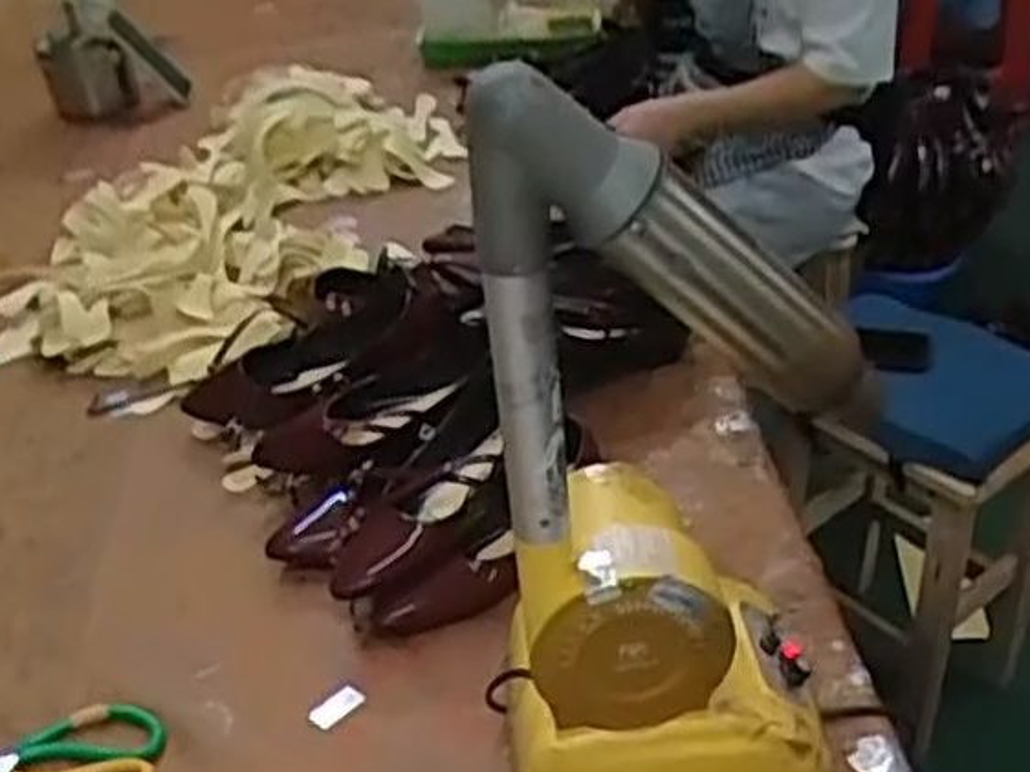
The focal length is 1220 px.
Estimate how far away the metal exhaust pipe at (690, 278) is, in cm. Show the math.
Opposite edges: (533, 67), (533, 544)
Actual span ≈ 24.7 cm
Apparent span = 544 − 67 = 477 px
Depth = focal length × actual span ÷ apparent span = 1220 × 24.7 ÷ 477 = 63.2 cm
